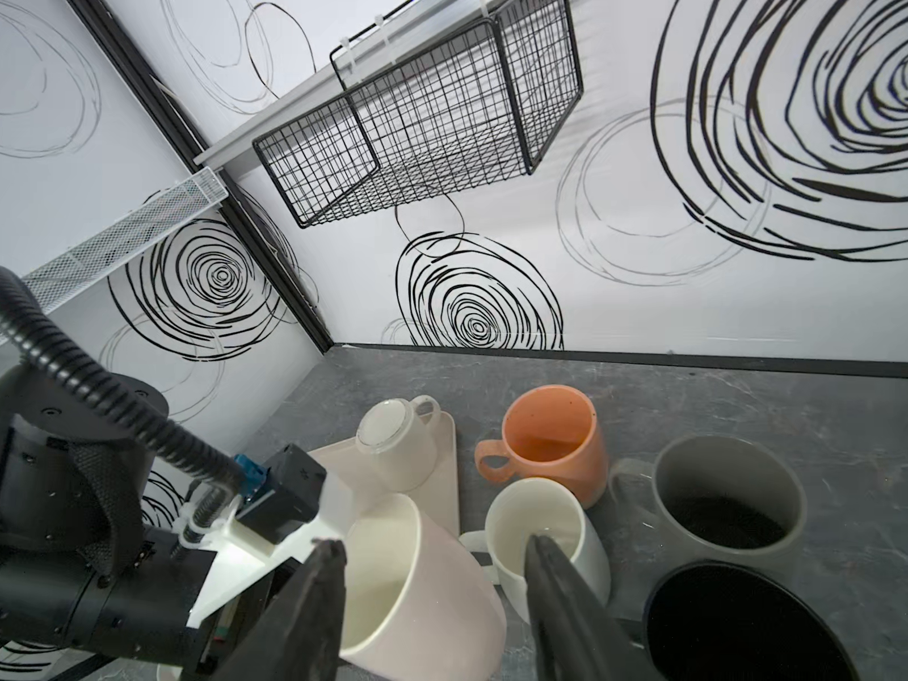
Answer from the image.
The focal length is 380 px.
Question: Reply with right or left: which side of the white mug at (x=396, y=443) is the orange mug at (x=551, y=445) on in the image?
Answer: right

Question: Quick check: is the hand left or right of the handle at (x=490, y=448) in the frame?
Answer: left

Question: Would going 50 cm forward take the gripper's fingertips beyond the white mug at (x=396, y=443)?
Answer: yes

